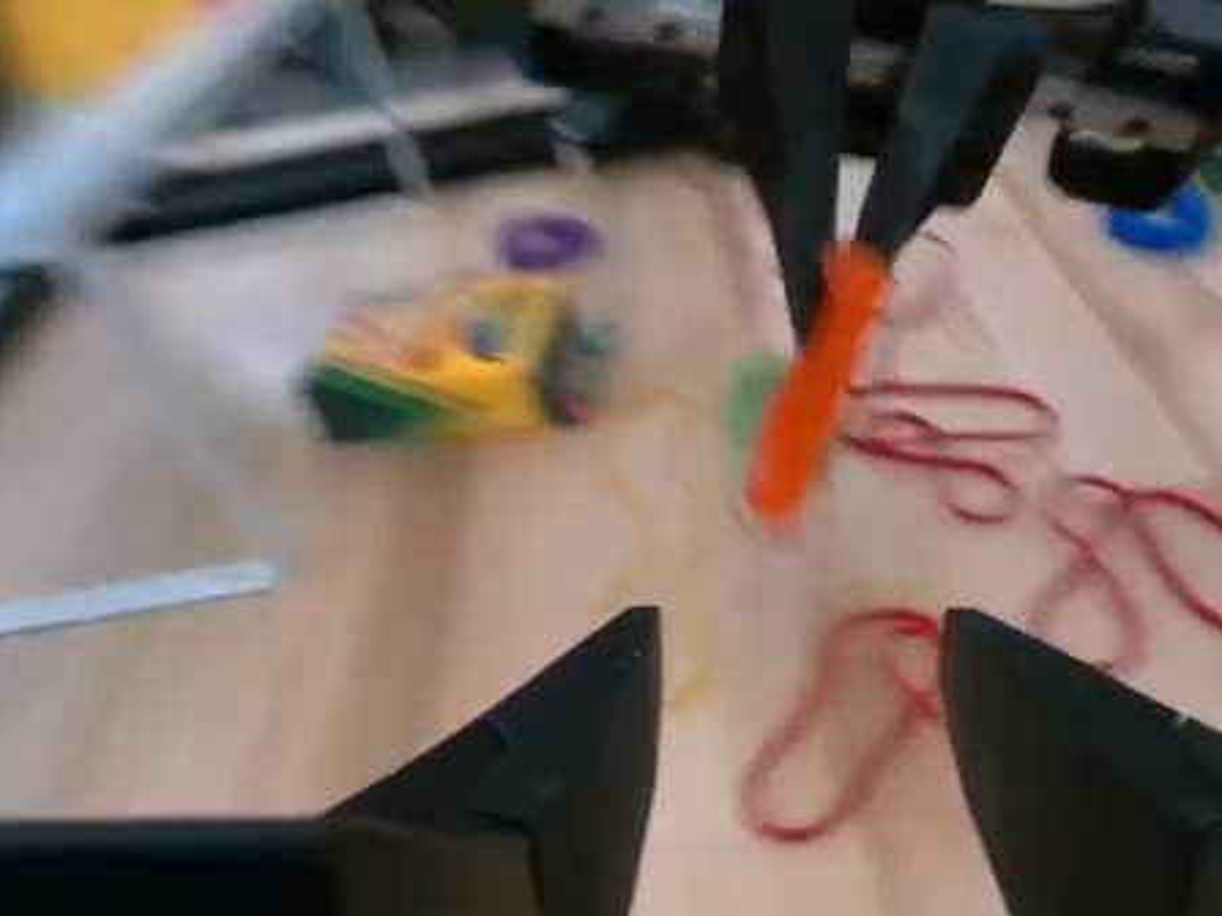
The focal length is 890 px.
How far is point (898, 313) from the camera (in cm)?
37.1
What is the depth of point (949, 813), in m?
0.212
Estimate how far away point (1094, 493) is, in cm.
28.0
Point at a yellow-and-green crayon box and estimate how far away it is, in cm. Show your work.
Pixel: (479, 359)
Endpoints: (313, 369), (613, 344)
Apparent span = √((613 - 313)² + (369 - 344)²) = 301 px
True span ≈ 12.1 cm
Distance = focal length · true span / apparent span = 890 · 12.1 / 301 = 35.8 cm
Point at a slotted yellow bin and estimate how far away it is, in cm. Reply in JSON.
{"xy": [58, 45], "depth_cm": 27.4}
